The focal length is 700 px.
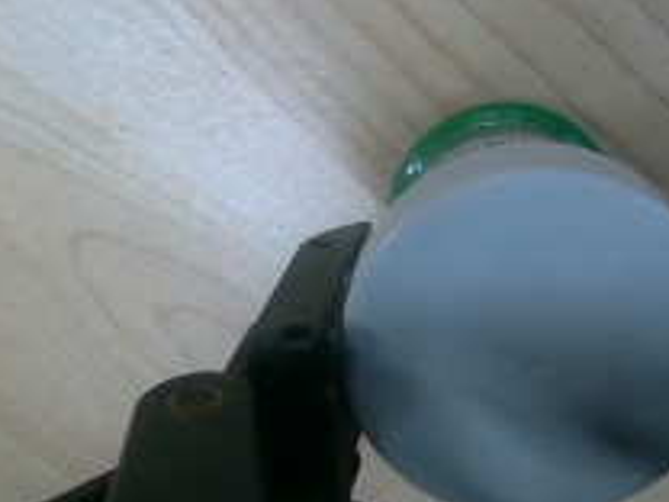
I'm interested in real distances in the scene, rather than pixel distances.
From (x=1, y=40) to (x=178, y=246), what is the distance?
0.152 ft

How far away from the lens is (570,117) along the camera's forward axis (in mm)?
119

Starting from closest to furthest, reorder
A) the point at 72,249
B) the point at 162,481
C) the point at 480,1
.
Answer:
the point at 162,481 < the point at 480,1 < the point at 72,249

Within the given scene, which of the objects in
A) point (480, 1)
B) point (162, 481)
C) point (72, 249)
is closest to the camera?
point (162, 481)

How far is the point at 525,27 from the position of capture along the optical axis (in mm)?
116

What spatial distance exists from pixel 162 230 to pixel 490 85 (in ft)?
0.220

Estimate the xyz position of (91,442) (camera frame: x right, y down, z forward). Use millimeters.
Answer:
(-50, 40, 156)

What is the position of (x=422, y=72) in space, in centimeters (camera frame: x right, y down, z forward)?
(1.6, -3.1, 12.1)

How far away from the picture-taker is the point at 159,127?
0.132m

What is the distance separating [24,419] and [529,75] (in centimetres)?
12.4

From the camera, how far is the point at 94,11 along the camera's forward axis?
127 millimetres

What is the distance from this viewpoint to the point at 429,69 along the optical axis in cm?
12.1

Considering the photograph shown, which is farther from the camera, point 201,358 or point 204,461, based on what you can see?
point 201,358

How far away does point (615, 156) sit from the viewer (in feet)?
0.394

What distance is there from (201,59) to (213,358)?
58mm

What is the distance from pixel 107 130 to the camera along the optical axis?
0.134m

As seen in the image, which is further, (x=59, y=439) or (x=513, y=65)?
(x=59, y=439)

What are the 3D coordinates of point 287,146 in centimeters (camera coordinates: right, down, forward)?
(-0.8, -1.9, 12.9)

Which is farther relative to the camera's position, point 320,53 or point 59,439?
point 59,439

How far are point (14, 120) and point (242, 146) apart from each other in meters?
0.041

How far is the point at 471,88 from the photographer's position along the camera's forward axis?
0.121m

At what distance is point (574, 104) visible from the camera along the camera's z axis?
11.8cm

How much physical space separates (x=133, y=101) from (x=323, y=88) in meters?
0.034
